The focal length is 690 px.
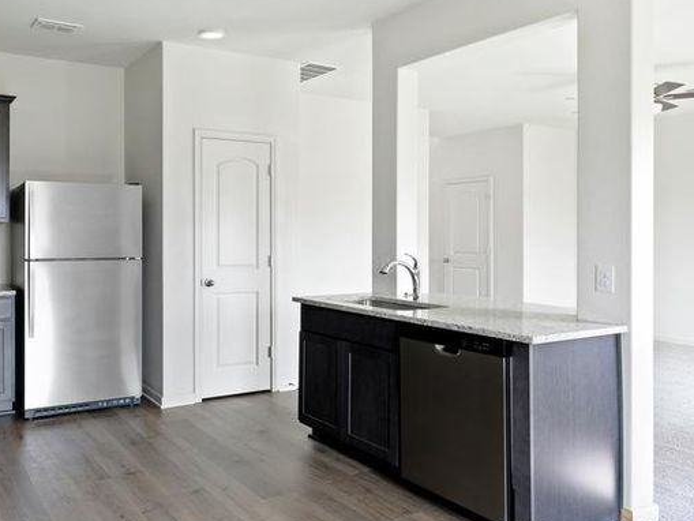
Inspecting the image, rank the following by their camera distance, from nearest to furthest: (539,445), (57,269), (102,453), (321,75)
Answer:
(539,445) < (102,453) < (57,269) < (321,75)

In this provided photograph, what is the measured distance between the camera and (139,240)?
4.98 meters

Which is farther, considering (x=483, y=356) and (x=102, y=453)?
(x=102, y=453)

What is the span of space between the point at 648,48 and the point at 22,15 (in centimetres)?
365

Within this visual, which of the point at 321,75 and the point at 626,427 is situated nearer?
the point at 626,427

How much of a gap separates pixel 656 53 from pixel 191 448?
438 centimetres

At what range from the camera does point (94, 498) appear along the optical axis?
3.31 m

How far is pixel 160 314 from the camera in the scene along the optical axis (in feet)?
16.4

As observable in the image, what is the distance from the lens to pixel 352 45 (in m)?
4.99

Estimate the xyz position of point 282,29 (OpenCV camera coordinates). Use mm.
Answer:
(-431, -1558, 4604)

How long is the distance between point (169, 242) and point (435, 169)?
17.0 ft

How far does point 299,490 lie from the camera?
11.2ft

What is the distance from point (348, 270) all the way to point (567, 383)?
399 centimetres

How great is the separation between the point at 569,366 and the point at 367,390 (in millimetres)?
1161

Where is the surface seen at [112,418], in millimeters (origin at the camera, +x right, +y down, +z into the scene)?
(-1590, 1065, 4717)

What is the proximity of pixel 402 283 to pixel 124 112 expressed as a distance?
9.48ft

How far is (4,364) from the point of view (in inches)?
185

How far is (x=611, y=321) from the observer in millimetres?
2979

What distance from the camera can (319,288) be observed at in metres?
6.48

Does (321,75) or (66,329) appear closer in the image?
(66,329)

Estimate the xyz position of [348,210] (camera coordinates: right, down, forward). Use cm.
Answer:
(1, -48, 666)

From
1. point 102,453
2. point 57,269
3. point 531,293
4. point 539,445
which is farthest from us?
point 531,293

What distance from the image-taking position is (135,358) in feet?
16.4
